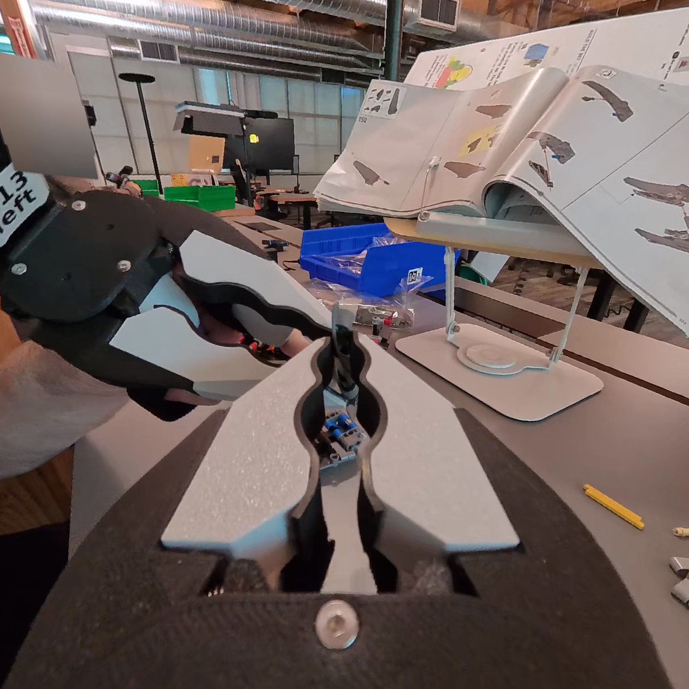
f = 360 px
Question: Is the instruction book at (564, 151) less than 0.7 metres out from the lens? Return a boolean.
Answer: True

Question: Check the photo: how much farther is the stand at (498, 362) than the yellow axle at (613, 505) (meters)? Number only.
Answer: 0.195

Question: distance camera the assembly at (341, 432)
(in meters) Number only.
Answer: 0.317

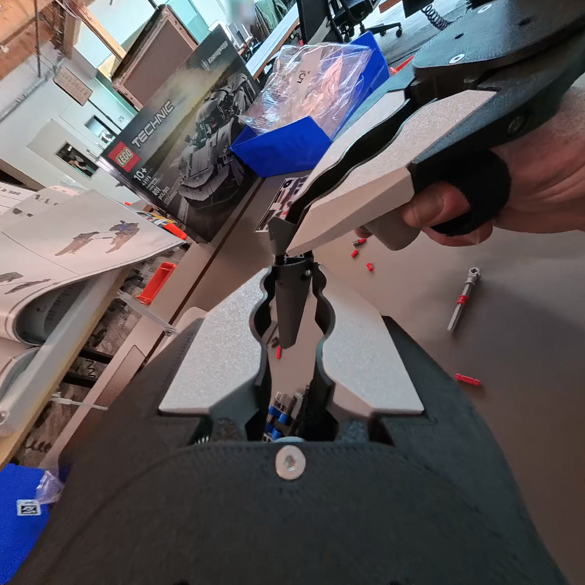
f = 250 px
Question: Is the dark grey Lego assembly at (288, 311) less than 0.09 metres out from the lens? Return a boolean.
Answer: False

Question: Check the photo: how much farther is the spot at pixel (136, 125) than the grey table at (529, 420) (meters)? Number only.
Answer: 0.316

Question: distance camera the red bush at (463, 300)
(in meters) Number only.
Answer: 0.213

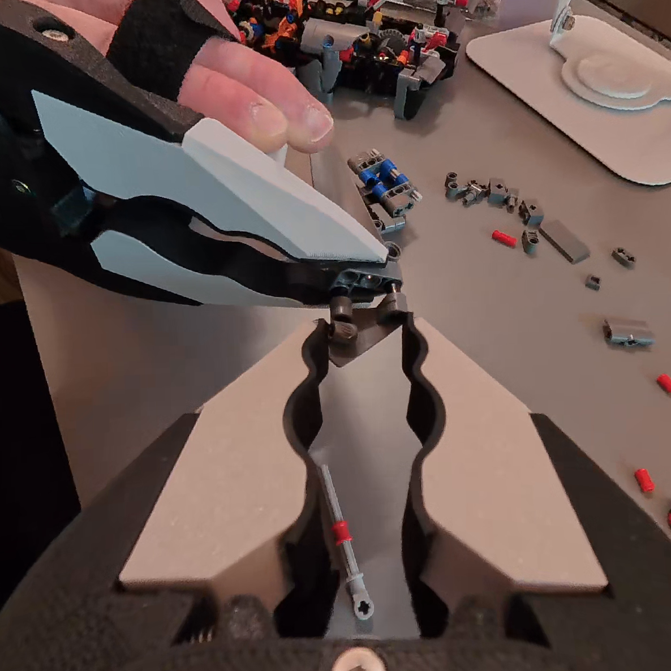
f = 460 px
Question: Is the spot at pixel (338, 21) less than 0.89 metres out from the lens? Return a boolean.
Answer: True

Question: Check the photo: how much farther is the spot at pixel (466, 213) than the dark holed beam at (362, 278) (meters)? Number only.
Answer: 0.159

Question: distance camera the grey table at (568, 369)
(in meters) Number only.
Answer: 0.235

